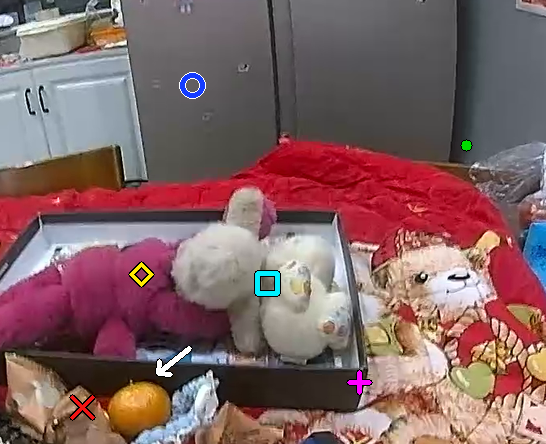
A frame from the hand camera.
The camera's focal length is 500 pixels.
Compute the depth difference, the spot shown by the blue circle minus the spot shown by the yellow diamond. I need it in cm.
97.1

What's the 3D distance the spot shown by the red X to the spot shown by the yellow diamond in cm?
10.4

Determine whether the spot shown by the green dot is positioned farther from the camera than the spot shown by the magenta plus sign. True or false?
true

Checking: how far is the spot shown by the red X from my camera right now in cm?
26.9

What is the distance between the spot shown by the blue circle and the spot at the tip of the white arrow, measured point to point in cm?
112.3

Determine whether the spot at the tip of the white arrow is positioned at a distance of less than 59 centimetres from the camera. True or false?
true

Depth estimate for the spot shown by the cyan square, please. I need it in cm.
34.6

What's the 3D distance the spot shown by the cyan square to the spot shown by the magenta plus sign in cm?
9.5

